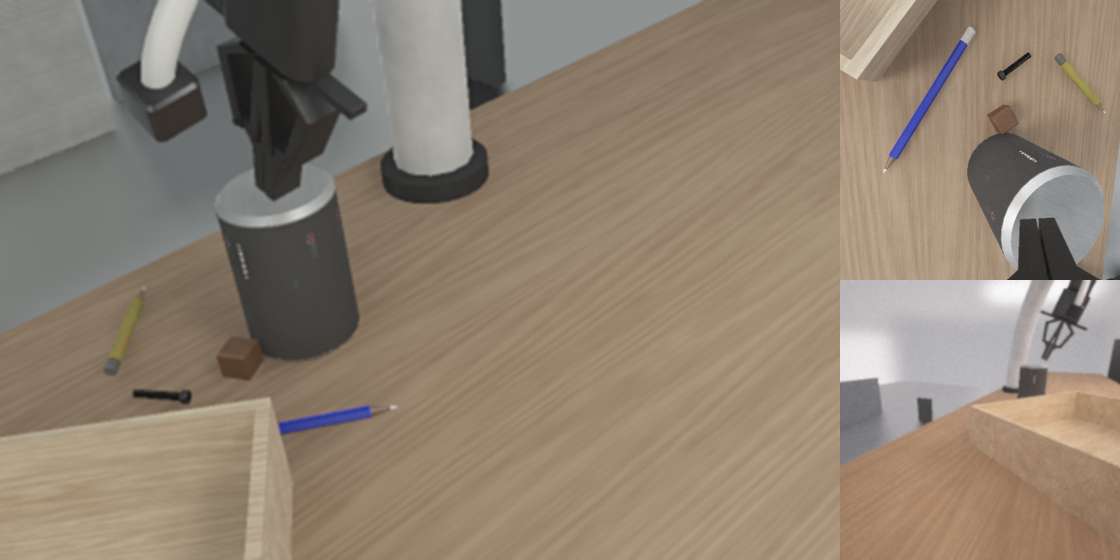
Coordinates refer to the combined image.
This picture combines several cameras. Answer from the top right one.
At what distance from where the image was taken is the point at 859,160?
202 millimetres

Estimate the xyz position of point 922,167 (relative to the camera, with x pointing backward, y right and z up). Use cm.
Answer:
(-21.5, -5.0, -2.5)

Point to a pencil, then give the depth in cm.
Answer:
(930, 97), 19.5 cm

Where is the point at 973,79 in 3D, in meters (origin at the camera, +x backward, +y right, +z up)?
(-0.207, -0.005, 0.057)

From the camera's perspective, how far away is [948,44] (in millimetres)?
195

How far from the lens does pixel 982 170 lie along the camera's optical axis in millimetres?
176

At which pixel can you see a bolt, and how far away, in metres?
[1013,66], 0.205 metres

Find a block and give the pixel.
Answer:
(1003,119)

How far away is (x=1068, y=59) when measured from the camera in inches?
8.83

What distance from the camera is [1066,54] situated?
222mm

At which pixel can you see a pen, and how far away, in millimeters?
(1078, 80), 223 millimeters

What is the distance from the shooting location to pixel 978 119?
21.7 cm

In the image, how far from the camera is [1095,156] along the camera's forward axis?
0.262 metres

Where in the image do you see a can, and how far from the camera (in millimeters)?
(1034, 193), 119 millimeters

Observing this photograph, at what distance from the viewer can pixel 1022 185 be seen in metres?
0.122
